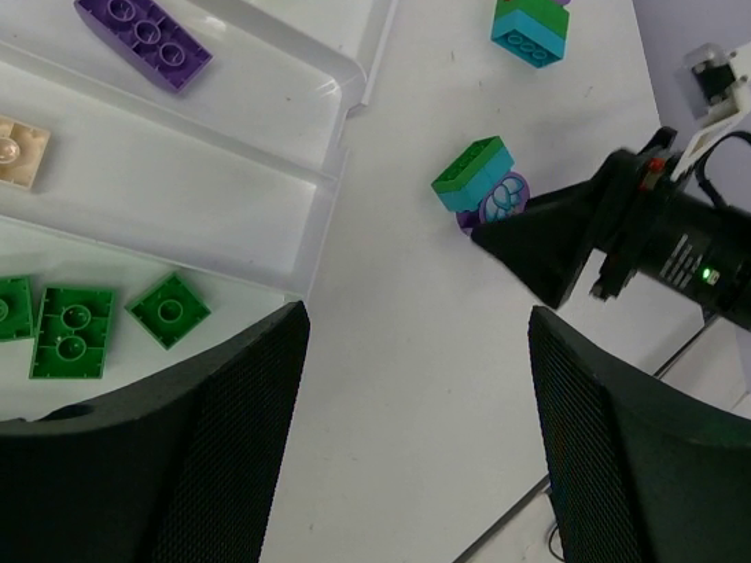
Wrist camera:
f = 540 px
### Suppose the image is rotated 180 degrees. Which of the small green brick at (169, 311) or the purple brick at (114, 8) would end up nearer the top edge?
the small green brick

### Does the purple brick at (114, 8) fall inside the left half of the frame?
yes

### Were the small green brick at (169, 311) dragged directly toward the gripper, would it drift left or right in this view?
right

